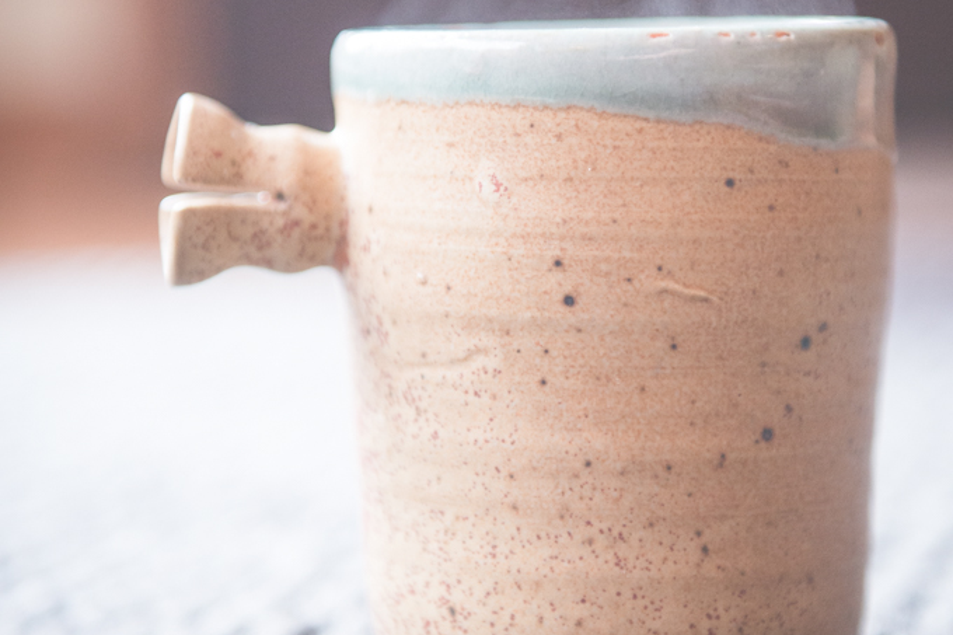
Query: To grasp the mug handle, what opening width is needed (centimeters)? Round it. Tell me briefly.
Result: 3 cm wide.
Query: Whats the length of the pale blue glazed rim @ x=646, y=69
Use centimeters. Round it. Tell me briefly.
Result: Somewhere around 8 cm.
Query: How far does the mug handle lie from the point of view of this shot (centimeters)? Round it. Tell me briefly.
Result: That's 36 cm.
